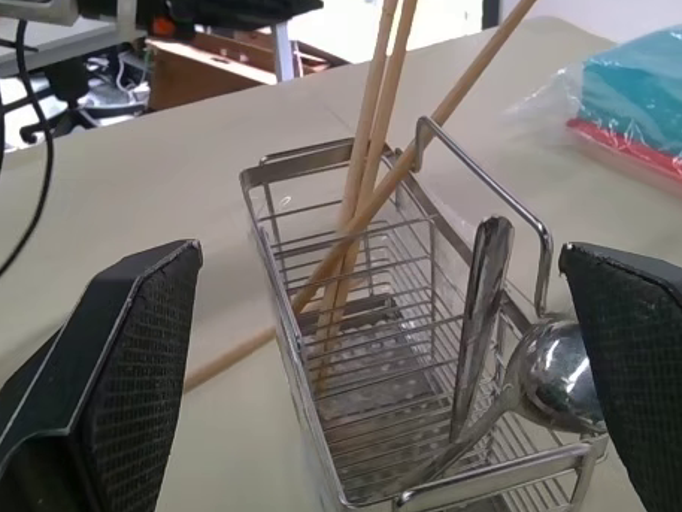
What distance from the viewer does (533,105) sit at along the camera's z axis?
63.2 cm

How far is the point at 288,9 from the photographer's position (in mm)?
337

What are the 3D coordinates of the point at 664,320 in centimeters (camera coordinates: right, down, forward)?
(4.0, 0.8, 7.7)

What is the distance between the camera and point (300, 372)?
0.22m

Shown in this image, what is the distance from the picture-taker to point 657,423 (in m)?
0.08

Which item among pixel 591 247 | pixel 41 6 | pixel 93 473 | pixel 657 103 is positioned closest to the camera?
pixel 93 473

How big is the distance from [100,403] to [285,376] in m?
0.34

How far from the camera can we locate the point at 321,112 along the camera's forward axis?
69.3 cm

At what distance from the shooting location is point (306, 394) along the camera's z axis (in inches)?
8.32

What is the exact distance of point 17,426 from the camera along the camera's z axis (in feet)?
0.18

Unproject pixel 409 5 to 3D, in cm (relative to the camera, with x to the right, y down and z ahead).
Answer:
(3.3, -12.0, 27.7)

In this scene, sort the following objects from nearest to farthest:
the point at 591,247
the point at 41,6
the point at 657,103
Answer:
1. the point at 591,247
2. the point at 41,6
3. the point at 657,103

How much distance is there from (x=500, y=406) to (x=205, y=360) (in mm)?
254

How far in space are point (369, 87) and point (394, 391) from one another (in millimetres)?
175

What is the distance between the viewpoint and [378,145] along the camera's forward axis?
312mm

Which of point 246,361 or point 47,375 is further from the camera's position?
point 246,361

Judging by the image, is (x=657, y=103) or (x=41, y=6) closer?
(x=41, y=6)

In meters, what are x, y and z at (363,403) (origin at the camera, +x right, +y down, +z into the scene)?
(0.012, 0.086, 0.347)

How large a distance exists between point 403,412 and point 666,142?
0.34 metres

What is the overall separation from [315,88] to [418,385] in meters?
0.49

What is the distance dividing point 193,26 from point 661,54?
436mm

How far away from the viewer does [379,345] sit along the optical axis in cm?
37.5
